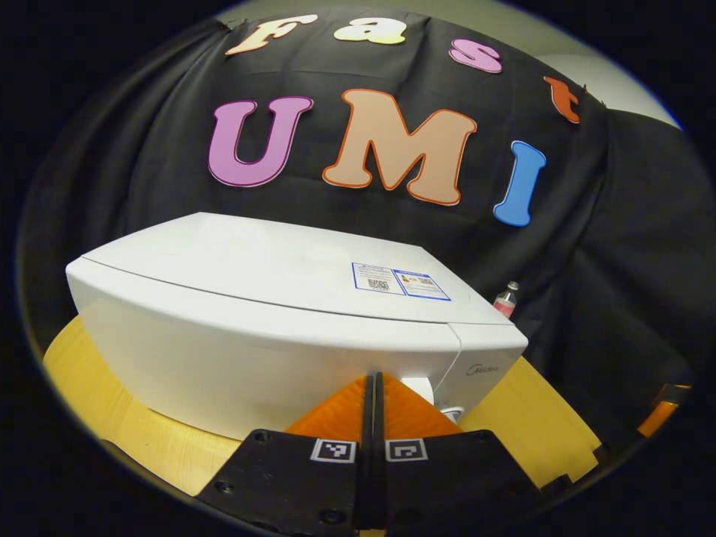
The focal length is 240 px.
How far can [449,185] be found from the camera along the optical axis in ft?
1.691

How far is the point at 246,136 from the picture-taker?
0.477 metres

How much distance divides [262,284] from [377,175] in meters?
0.450

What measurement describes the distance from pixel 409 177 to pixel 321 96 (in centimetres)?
32.7

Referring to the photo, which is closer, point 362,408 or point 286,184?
point 362,408

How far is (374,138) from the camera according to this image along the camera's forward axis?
0.471 m

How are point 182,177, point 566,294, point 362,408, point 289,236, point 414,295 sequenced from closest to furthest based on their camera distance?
point 362,408 < point 414,295 < point 289,236 < point 182,177 < point 566,294

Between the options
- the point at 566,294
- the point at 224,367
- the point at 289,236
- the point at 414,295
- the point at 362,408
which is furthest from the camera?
the point at 566,294

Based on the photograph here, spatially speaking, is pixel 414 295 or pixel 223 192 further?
pixel 223 192

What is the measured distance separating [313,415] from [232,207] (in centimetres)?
60.4

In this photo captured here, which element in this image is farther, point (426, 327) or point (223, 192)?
point (223, 192)

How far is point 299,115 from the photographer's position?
0.449 metres

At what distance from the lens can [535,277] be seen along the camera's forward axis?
0.616 metres

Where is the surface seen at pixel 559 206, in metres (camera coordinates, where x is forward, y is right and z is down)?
(0.516, 0.622, -0.223)

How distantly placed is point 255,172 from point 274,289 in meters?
0.501

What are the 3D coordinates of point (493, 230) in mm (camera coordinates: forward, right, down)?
(555, 360, -119)

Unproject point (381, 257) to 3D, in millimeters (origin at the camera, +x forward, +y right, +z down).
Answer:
(268, 27, -14)

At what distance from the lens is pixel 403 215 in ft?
1.793

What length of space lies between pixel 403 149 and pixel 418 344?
1.682 ft

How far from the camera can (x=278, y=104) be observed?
436mm

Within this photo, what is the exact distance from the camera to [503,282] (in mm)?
608

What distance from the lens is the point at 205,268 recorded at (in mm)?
153

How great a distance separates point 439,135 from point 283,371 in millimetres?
605
